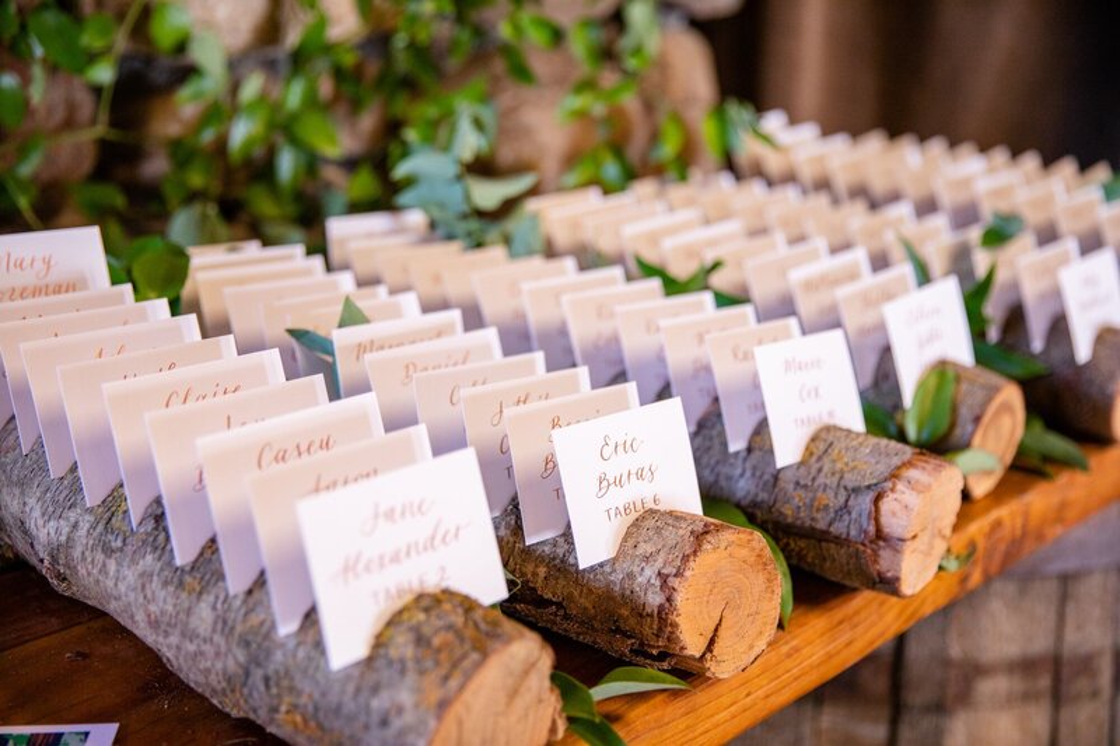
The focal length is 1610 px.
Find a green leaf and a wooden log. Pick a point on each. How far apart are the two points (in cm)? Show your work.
Green leaf: at (634, 682), depth ≈ 68.1 cm
Wooden log: at (654, 591), depth ≈ 66.5 cm
Difference in the image plane ≈ 4.1 cm
Depth difference = 68.1 − 66.5 = 1.6 cm
Straight-line distance = √(difference in the image plane² + depth difference²) = √(4.1² + 1.6²) = 4.4 cm
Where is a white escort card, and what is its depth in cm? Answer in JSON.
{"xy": [396, 549], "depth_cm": 61.8}
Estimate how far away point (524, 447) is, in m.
0.684
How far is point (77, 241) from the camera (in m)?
0.817
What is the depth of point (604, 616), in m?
0.691
